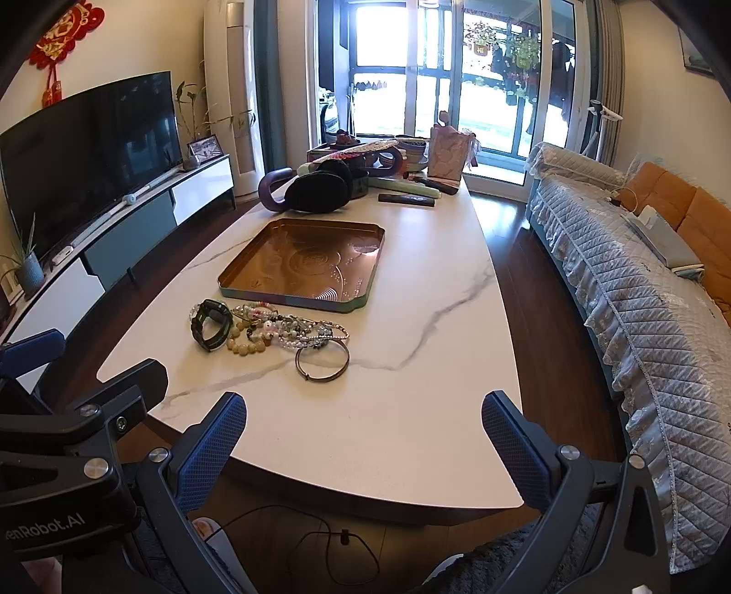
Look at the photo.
**How far back from the lens is the point at [325, 173], in cm? Roughly is fine. Just the number.**
54

**How far away does the point at [480, 119] sit from the point where this was shot, in cm? Roughly is fine. Just the number.**
189

**Camera-to-point at [303, 228] range, in cm? Roughly is fine. Just the number.**
58

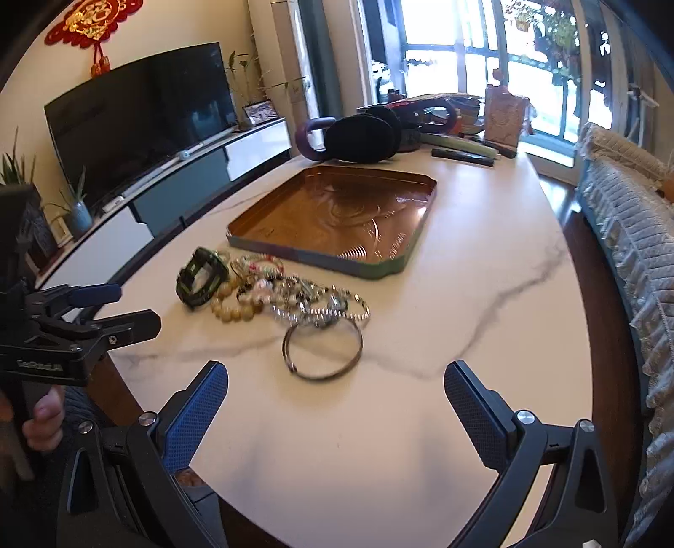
**How far back from the lens is the point at [187, 274], in cm? Roughly is fine. Just the number.**
27

**How far away does the point at [430, 500] sit from the point where this was shot, in cm? Roughly is fine. Just the number.**
11

**Camera-to-point at [244, 203] range, in cm? Roughly is fine. Just the number.**
43

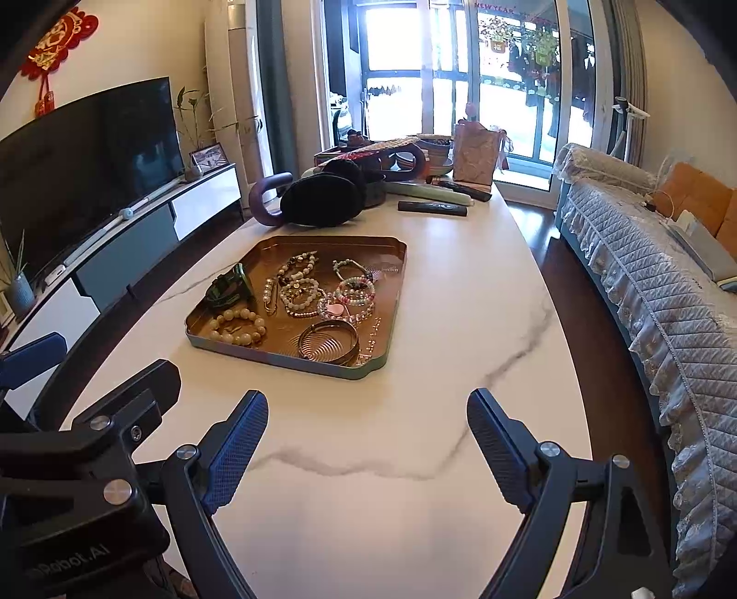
**How far back from the lens is the point at [476, 382], in cm? Roughly is fine. Just the number.**
25

**How far away does the point at [573, 195] sit from the point where this was shot, in cm? Roughly is fine. Just the number.**
109

**Camera-to-point at [519, 470] range, in cm? Roughly is fine. Just the number.**
6

